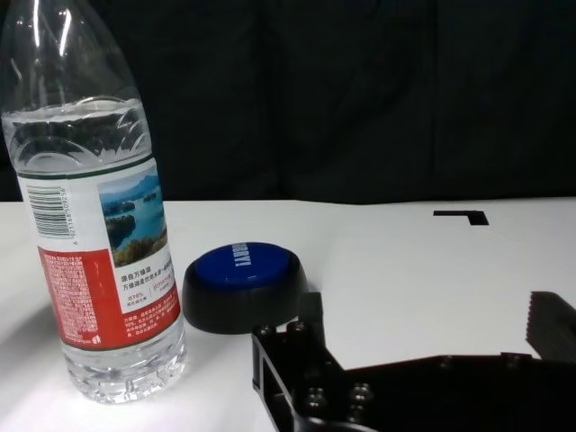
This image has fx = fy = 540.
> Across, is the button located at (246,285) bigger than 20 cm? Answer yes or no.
No.
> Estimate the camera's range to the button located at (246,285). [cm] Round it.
34
